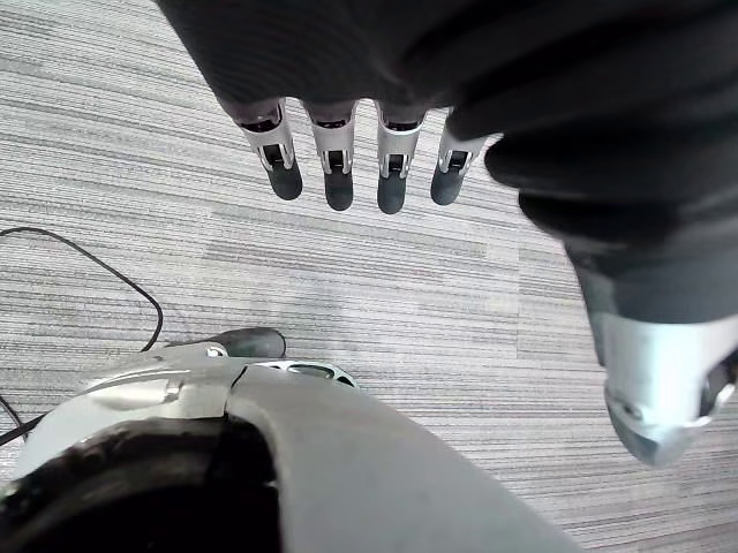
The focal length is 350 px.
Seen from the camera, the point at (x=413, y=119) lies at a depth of 11.6 centimetres.
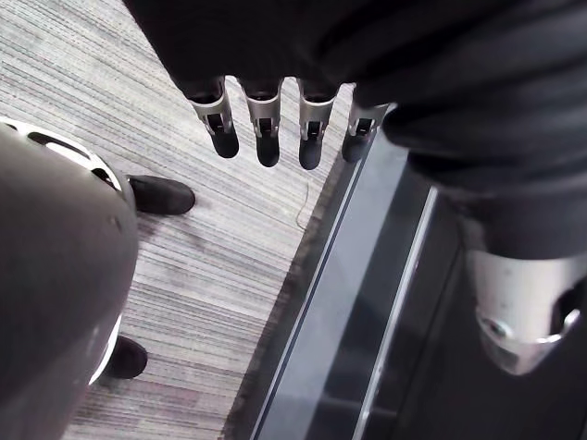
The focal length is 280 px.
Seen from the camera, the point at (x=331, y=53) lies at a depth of 6.7 centimetres.
